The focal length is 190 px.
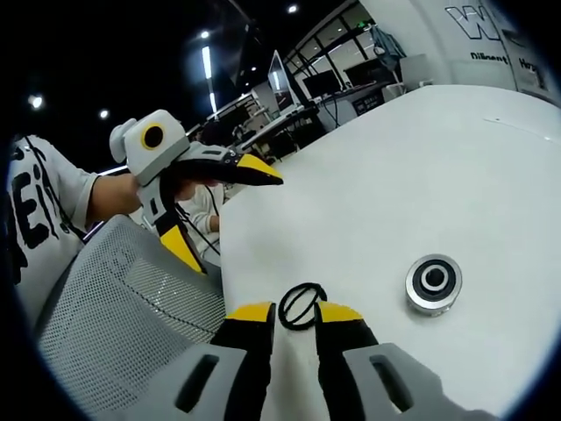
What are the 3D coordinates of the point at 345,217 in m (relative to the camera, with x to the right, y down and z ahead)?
(0.064, 0.001, 0.207)

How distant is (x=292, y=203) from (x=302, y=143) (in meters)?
2.679

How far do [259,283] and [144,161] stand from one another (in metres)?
0.183

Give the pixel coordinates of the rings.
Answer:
[301, 304]

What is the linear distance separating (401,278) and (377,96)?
234.2 cm

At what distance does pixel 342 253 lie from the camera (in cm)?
16.8

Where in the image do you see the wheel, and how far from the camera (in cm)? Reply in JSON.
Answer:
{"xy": [433, 282], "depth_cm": 8.4}

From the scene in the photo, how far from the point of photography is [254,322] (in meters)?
0.082

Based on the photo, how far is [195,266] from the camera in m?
0.125

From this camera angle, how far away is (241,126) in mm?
3422

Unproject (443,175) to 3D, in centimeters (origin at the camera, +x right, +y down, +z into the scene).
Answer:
(18.4, -4.8, 16.3)

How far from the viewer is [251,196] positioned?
442 mm

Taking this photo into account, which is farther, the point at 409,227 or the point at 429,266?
the point at 409,227

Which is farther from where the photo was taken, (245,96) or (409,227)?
(245,96)

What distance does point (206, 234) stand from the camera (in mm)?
844

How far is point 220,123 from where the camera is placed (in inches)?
122.74

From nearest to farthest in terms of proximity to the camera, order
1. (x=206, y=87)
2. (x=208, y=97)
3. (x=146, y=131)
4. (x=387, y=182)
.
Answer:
(x=146, y=131) < (x=387, y=182) < (x=206, y=87) < (x=208, y=97)

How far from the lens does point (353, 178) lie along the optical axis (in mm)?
264

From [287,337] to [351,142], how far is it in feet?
1.323
